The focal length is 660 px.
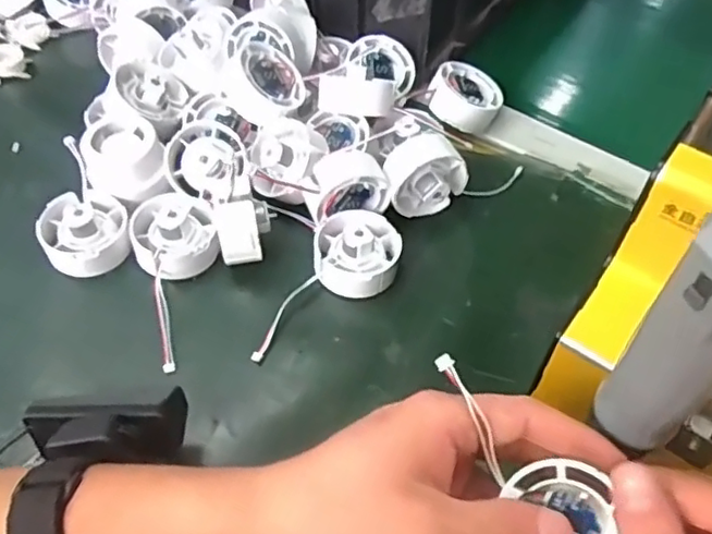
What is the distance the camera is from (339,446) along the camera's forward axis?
10.20 inches

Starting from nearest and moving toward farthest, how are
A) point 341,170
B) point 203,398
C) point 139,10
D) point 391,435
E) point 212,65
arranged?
point 391,435 → point 203,398 → point 341,170 → point 212,65 → point 139,10

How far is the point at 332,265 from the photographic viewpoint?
41.5cm

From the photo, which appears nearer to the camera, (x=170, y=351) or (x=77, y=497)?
(x=77, y=497)

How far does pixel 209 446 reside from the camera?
1.189 ft

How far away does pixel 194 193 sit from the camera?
0.459 metres

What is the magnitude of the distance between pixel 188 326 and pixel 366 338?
0.109m

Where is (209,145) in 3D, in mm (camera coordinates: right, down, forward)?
(-101, -84, 453)

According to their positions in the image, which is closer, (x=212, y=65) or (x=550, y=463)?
(x=550, y=463)

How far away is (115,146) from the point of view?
0.440 meters

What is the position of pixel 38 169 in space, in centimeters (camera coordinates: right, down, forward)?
(-24.1, -7.4, 49.9)

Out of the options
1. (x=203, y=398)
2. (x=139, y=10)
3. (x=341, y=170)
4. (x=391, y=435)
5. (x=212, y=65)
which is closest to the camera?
(x=391, y=435)

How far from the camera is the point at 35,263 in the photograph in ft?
1.372

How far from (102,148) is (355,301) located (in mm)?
197

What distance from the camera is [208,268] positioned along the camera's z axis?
42.6 cm

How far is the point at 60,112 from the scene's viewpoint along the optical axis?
540 mm

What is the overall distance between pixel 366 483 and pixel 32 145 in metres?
0.407

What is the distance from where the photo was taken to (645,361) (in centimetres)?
23.5

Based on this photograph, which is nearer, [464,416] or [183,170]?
[464,416]

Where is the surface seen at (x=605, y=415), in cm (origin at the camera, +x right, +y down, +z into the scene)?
(10.3, 6.1, 27.2)

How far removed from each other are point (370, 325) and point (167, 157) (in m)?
0.180

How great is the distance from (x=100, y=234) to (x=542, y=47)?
62.2 centimetres

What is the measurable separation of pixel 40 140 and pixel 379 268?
0.969ft
